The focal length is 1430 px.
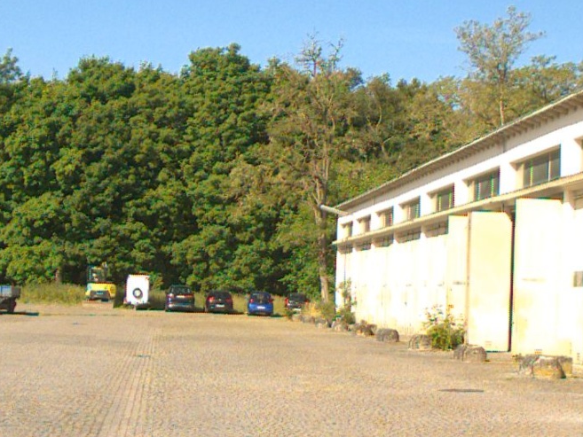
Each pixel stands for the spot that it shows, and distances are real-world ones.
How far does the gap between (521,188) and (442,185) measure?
978 cm

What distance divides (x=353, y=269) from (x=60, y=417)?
170ft

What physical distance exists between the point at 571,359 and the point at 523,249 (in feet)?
22.3

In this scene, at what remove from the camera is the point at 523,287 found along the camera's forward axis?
33.1 metres

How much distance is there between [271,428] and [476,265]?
2283cm

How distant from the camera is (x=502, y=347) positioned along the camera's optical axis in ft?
126

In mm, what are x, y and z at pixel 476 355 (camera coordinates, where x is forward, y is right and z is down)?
(31935, 4070, 2895)

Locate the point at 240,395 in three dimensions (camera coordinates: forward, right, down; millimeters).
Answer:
(21348, -757, 2534)

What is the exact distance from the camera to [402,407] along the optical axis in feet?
63.3

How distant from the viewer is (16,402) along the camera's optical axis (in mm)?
18639

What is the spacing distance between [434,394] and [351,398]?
4.89 ft

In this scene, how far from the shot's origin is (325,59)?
77683 millimetres

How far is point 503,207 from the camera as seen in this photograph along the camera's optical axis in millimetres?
38903

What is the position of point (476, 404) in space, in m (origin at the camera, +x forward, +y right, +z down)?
(19.92, 2.55, 2.46)

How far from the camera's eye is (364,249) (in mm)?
65911

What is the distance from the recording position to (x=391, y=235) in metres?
57.6

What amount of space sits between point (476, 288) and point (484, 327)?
39.2 inches

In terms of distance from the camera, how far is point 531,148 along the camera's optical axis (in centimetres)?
3604
